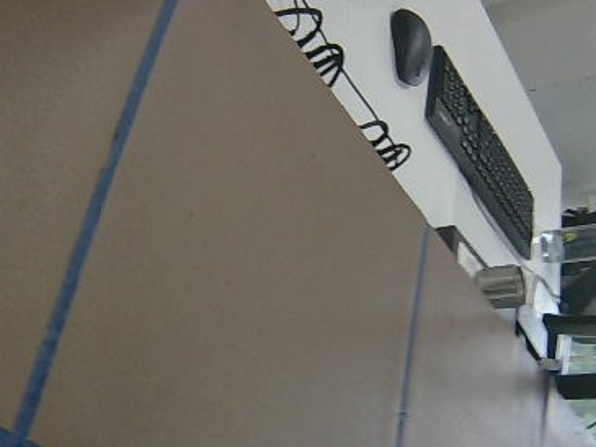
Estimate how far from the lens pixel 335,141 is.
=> Depth: 69.3 cm.
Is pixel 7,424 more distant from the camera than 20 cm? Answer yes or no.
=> yes
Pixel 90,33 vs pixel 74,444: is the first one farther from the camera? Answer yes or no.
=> yes
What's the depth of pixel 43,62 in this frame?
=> Looks like 42.3 cm.
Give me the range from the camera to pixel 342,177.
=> Estimated at 69.2 cm.
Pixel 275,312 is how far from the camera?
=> Looks like 57.3 cm.
